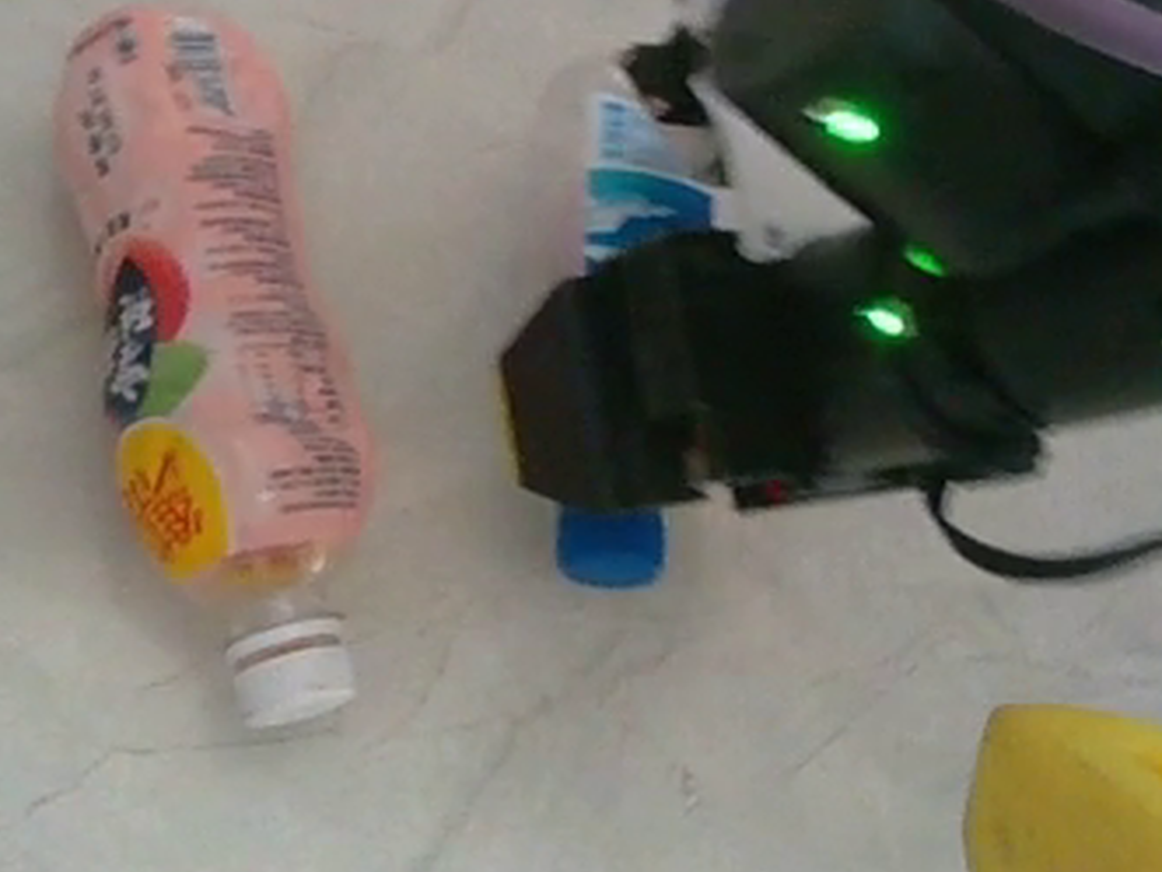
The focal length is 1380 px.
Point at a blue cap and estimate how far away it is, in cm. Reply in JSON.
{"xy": [607, 551], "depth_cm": 37.6}
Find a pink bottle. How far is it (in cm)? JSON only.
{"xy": [243, 450], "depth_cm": 34.7}
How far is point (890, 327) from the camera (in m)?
0.294
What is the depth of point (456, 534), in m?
0.416
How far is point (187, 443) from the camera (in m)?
0.341
